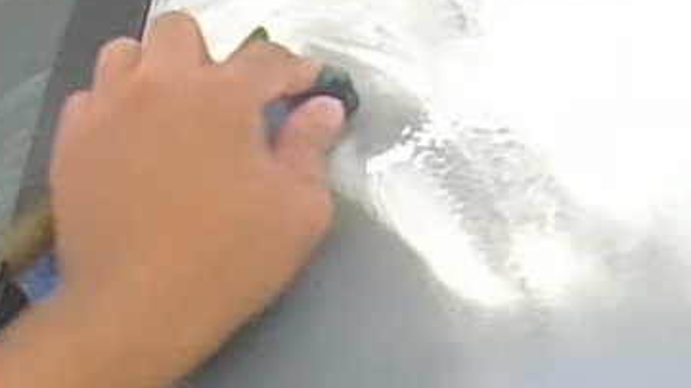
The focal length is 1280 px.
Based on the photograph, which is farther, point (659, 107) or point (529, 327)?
point (659, 107)

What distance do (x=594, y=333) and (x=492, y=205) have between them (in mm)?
69

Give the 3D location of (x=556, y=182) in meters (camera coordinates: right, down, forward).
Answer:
(0.076, -0.004, 0.462)

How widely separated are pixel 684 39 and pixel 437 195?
116 millimetres

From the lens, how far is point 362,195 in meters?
0.487

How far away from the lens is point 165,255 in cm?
40.7

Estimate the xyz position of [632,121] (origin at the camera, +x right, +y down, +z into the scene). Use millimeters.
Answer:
(106, -27, 470)

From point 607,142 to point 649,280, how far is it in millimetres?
65

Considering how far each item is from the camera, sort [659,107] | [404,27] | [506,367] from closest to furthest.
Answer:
[506,367] → [659,107] → [404,27]

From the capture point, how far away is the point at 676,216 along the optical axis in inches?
17.10

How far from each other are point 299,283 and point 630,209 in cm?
11.9

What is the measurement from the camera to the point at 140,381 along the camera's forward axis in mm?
391

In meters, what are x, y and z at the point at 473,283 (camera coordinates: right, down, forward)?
(0.044, 0.031, 0.444)

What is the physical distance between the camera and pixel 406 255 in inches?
18.16

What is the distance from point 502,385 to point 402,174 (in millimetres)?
103

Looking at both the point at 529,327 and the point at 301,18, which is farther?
the point at 301,18

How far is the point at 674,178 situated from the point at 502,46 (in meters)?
0.104

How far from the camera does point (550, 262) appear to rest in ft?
1.442

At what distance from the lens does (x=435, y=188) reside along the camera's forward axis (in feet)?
1.568

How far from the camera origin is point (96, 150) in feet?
1.466

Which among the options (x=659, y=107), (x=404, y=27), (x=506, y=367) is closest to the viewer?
(x=506, y=367)

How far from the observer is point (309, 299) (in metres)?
0.454

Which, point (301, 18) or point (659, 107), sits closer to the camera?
point (659, 107)
